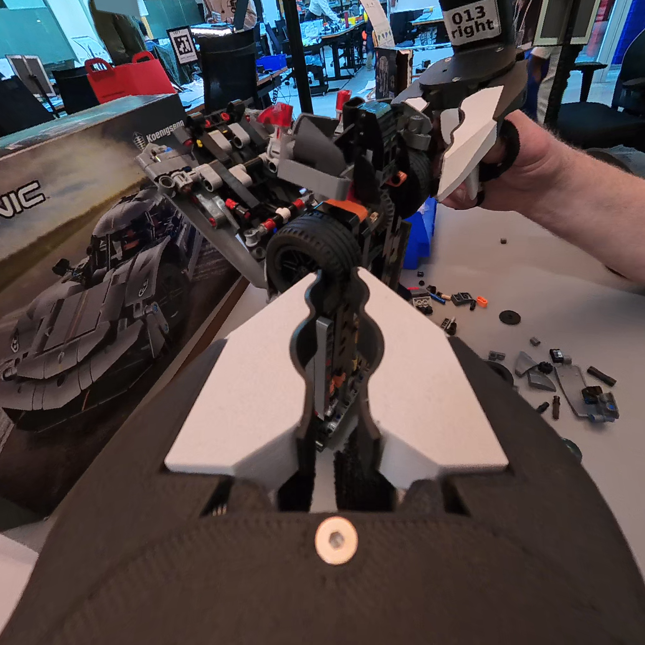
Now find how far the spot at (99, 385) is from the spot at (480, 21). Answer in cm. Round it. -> About 47 centimeters, straight-line.
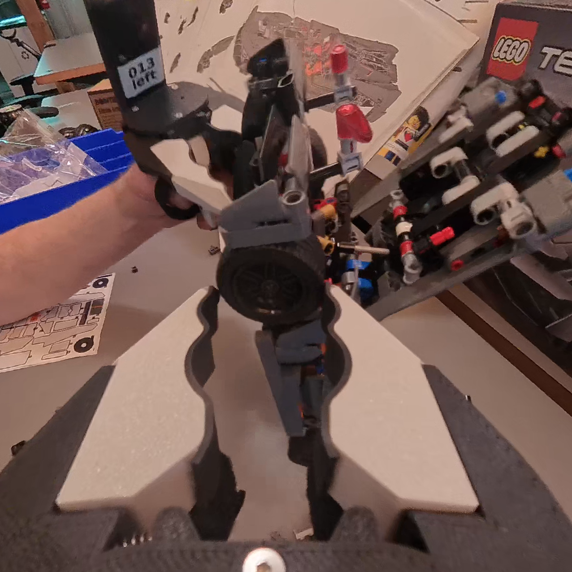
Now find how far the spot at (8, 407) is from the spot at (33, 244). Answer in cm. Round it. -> About 19 centimeters, straight-line.
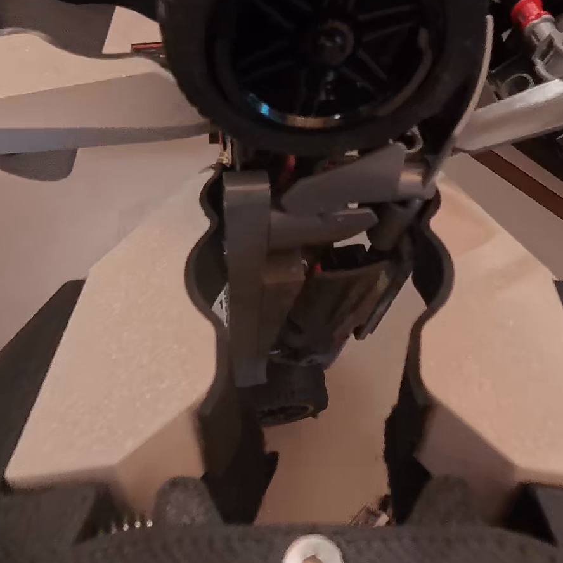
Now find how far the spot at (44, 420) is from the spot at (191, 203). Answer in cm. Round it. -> About 5 centimeters, straight-line.
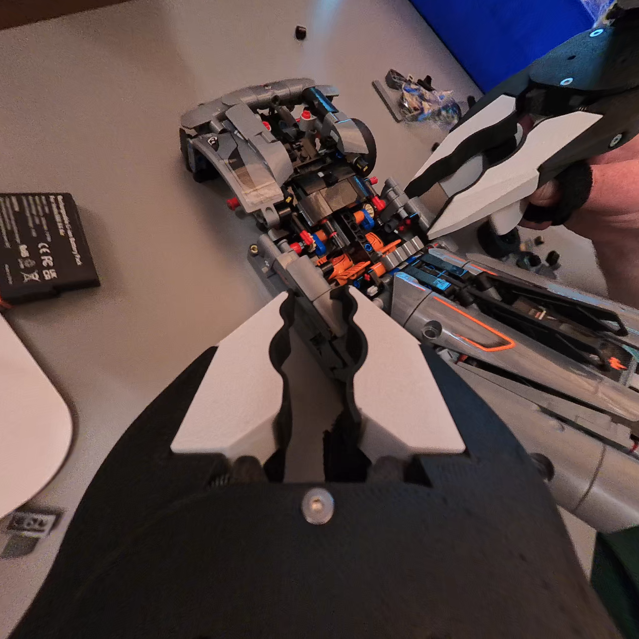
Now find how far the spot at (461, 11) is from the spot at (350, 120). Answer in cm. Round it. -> About 32 centimeters, straight-line.
